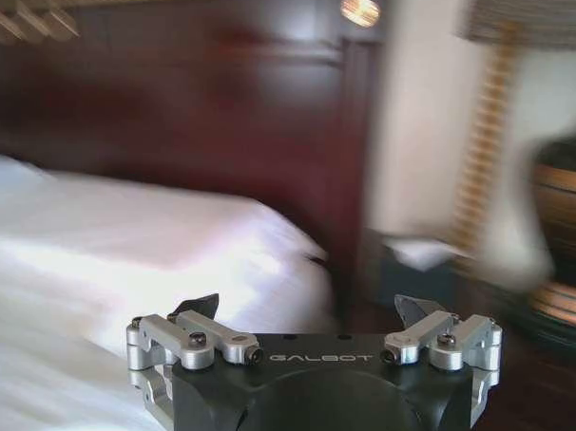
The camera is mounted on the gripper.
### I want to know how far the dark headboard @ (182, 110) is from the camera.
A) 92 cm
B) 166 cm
A

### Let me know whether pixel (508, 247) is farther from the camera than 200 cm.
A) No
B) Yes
A

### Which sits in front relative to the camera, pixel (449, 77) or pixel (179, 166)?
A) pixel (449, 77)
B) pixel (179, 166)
A

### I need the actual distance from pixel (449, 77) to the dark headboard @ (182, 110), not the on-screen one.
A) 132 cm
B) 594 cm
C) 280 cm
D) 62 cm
D

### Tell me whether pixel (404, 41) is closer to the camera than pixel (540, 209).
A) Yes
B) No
B

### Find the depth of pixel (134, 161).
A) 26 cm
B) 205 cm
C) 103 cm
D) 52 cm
C

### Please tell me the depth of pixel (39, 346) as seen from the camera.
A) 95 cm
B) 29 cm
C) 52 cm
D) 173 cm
C

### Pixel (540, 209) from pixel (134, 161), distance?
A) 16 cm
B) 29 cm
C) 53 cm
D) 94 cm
D

